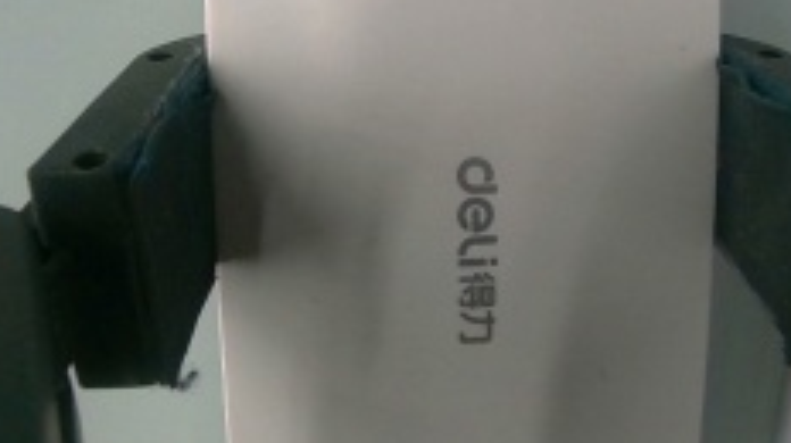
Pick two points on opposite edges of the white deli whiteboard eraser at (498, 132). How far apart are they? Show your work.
Actual span ≈ 6.0 cm
Edges: (216, 132), (714, 132)
Apparent span = 714 - 216 = 498 px
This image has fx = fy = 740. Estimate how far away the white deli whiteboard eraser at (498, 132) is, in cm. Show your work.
Depth = focal length · actual span / apparent span = 740 · 6.0 / 498 = 8.9 cm
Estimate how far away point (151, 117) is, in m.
0.07
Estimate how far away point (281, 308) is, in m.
0.09
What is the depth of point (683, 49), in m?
0.09
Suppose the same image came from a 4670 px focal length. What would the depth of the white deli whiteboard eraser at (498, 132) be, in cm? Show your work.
Depth = focal length · actual span / apparent span = 4670 · 6.0 / 498 = 56.3 cm
